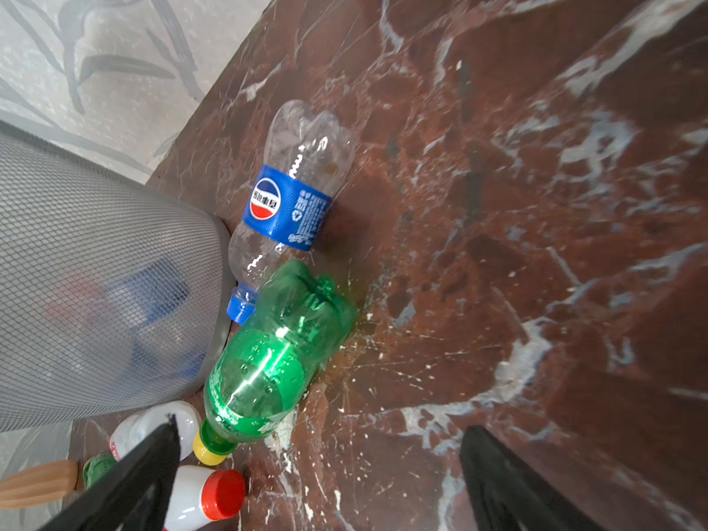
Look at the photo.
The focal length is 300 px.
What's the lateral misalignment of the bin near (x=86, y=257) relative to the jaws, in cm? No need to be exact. 16 cm left.
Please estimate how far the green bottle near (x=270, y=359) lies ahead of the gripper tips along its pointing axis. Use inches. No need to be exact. 3 in.
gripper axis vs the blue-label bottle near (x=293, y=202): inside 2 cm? Nope.
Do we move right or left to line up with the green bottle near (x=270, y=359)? Left.
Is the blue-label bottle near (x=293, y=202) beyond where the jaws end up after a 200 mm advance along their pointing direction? Nope.
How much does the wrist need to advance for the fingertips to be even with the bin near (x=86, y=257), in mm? 138 mm.
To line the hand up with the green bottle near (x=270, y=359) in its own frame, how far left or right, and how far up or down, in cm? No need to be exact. 3 cm left and 4 cm down.
